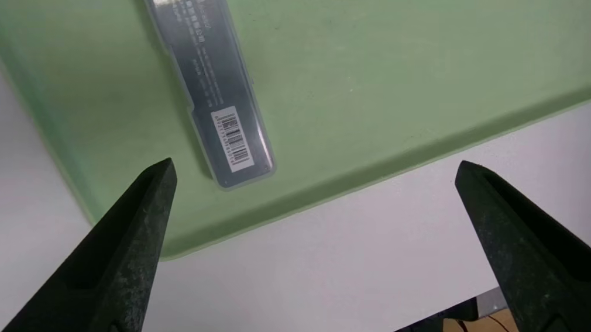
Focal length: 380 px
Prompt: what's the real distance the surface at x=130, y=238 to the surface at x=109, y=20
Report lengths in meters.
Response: The distance is about 0.139 m.

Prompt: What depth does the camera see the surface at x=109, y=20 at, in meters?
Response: The surface at x=109, y=20 sits about 0.181 m away.

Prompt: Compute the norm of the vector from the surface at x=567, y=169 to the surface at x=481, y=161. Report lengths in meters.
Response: About 0.081 m.

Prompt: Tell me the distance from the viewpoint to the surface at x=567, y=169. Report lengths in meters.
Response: Maybe 0.290 m.

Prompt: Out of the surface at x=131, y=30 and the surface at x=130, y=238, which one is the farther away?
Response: I'd go with the surface at x=131, y=30.

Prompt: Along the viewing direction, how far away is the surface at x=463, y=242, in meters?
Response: It's 0.285 m away.

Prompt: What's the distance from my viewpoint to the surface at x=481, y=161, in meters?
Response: About 0.267 m.

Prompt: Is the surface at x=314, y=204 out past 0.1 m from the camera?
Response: yes

